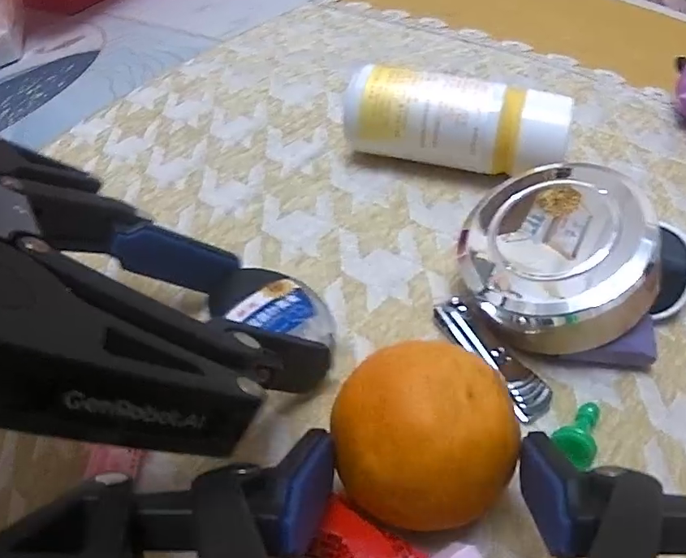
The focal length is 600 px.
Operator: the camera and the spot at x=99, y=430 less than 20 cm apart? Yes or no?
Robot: Yes.
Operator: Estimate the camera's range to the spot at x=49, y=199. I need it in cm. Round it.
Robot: The depth is 17 cm.
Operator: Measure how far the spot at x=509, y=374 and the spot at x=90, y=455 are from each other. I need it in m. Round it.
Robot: Somewhere around 0.15 m.
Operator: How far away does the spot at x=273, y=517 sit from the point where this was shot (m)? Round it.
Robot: It's 0.10 m away.
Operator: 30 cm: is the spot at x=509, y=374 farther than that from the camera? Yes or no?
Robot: No.
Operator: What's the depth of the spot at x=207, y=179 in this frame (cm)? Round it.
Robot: It's about 30 cm away.
